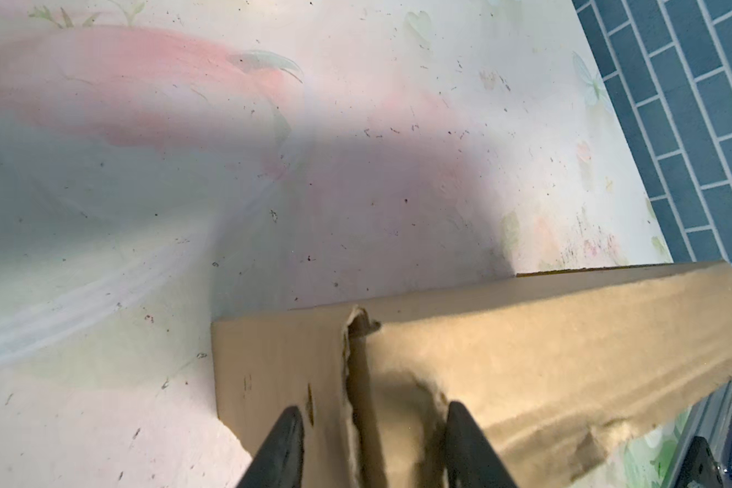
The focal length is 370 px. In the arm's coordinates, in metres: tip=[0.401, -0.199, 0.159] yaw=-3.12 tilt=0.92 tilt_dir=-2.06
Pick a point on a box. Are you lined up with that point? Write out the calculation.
Box: at (573, 358)
Where the gripper would land if lowered vertically: (366, 421)
Error right in the picture ≈ 0.075 m
Error up in the picture ≈ 0.011 m
Picture right, in the arm's axes = (cos(yaw), sin(yaw)) = (cos(-3.12), sin(-3.12)) = (-1.000, -0.022)
Picture up, in the arm's axes = (-sin(yaw), cos(yaw)) = (0.022, -1.000)
Move = error right * picture right + error up * picture up = 0.075 * (-1.000, -0.022) + 0.011 * (0.022, -1.000) = (-0.075, -0.013) m
New position = tip + move = (0.401, -0.199) + (-0.075, -0.013) = (0.326, -0.212) m
Length of the move = sqrt((-0.075)^2 + (-0.013)^2) = 0.076 m
Lined up (within 0.02 m)? 0.076 >= 0.02, so no
